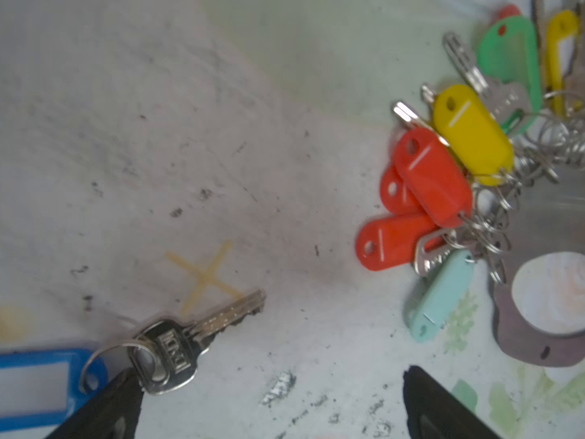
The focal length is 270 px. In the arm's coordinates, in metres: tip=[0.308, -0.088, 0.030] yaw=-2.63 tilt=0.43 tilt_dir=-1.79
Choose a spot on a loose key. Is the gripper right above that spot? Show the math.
Loose key: at (190, 341)
Where the gripper would land: (256, 351)
Gap right in the picture ≈ -0.026 m
Gap up in the picture ≈ 0.009 m
Picture right, in the arm's axes = (cos(yaw), sin(yaw)) = (cos(-2.63), sin(-2.63)) = (-0.872, -0.490)
Picture up, in the arm's axes = (-sin(yaw), cos(yaw)) = (0.490, -0.872)
Move = gap right × picture right + gap up × picture up = -0.026 × (-0.872, -0.490) + 0.009 × (0.490, -0.872) = (0.027, 0.005) m
Goal = tip + move = (0.308, -0.088) + (0.027, 0.005) = (0.335, -0.083) m
Distance to move = √(0.027² + 0.005²) = 0.027 m
Lined up (within 0.02 m)? 0.027 ≥ 0.02, so no
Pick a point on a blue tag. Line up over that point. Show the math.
Blue tag: at (11, 390)
Where the gripper would land: (256, 351)
Gap right in the picture ≈ -0.084 m
Gap up in the picture ≈ 0.001 m
Picture right, in the arm's axes = (cos(yaw), sin(yaw)) = (cos(-2.63), sin(-2.63)) = (-0.872, -0.490)
Picture up, in the arm's axes = (-sin(yaw), cos(yaw)) = (0.490, -0.872)
Move = gap right × picture right + gap up × picture up = -0.084 × (-0.872, -0.490) + 0.001 × (0.490, -0.872) = (0.074, 0.040) m
Goal = tip + move = (0.308, -0.088) + (0.074, 0.040) = (0.382, -0.048) m
Distance to move = √(0.074² + 0.040²) = 0.084 m
Lined up before the move (within 0.02 m)? 0.084 ≥ 0.02, so no
